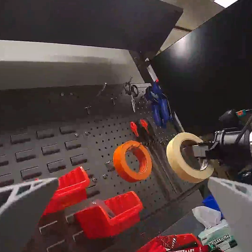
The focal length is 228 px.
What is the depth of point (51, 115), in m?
0.70
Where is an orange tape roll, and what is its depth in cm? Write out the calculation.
Location: (118, 159)
Endpoints: (127, 141), (137, 181)
Size in the image = √((137 - 127)² + (181 - 141)²) = 41 px
Actual size ≈ 11.8 cm
Depth = focal length · actual size / size in the image = 228 · 11.8 / 41 = 65.6 cm
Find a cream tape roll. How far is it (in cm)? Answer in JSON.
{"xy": [172, 156], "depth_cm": 48.5}
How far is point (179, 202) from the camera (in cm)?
84.2
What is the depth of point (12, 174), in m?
0.56
